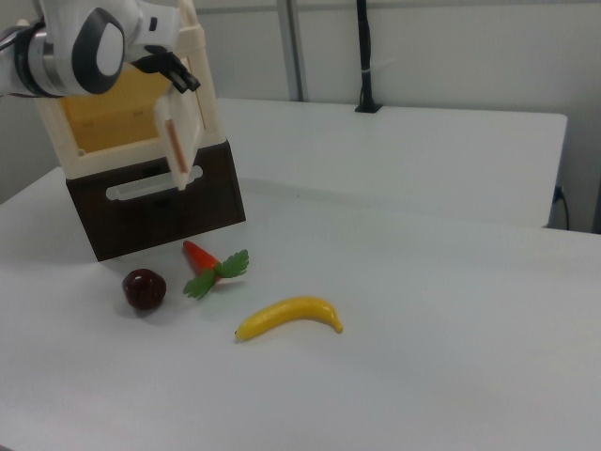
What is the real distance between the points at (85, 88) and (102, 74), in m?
0.030
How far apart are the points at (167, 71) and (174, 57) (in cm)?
3.3
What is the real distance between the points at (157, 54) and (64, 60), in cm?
19.0
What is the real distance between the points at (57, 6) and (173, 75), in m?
0.246
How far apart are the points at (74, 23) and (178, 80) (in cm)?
23.6
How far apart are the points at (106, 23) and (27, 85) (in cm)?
14.6
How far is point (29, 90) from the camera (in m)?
0.806
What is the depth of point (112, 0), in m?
0.791
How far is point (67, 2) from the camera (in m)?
0.739
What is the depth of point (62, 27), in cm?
74.5
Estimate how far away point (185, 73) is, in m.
1.011
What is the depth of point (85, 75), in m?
0.761
